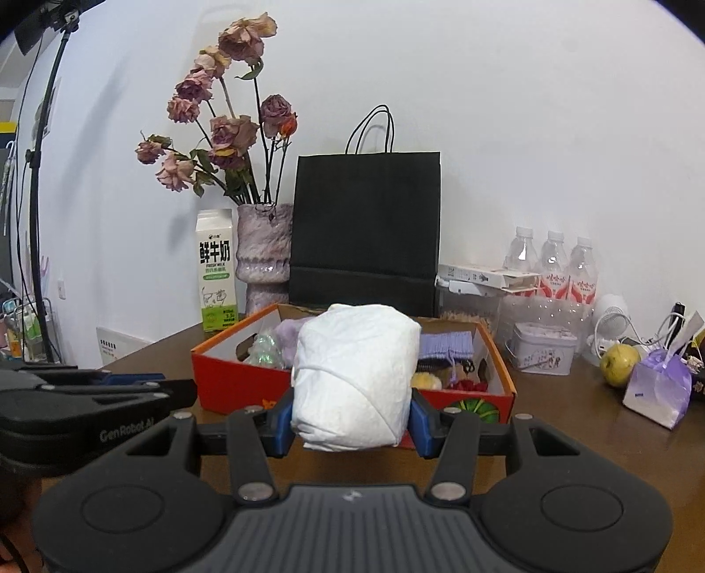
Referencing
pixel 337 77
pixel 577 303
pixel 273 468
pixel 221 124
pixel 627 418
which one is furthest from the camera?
pixel 337 77

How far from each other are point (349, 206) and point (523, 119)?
382mm

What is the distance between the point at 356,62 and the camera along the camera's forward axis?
20.97 inches

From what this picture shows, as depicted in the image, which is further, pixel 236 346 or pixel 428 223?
pixel 428 223

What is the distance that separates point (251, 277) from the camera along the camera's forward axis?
58.1 cm

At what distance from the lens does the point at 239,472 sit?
61mm

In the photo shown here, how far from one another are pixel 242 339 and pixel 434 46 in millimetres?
657

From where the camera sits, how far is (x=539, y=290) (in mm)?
505

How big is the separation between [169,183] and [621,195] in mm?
843

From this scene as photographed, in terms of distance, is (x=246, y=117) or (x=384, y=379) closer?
(x=384, y=379)

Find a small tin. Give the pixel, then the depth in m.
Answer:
(542,348), 0.449 m

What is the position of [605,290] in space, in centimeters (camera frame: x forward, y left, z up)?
(50.0, -49.3, 5.5)

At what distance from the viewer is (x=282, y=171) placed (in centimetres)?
63.3

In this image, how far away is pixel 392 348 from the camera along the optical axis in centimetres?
13.3

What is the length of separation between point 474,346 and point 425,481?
256mm

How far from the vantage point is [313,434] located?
10.7 centimetres

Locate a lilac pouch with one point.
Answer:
[659,388]

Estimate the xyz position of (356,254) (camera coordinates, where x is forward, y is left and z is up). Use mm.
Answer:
(531, -5, 103)

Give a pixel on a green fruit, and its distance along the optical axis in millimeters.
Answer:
(619, 359), 373 millimeters

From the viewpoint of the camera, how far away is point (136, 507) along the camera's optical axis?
0.042 m
